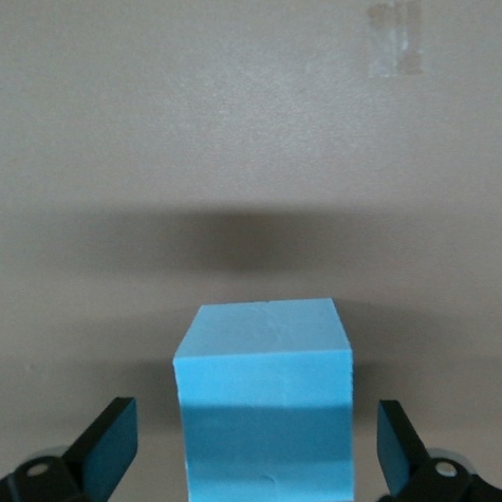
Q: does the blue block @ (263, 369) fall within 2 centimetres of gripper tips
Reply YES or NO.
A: NO
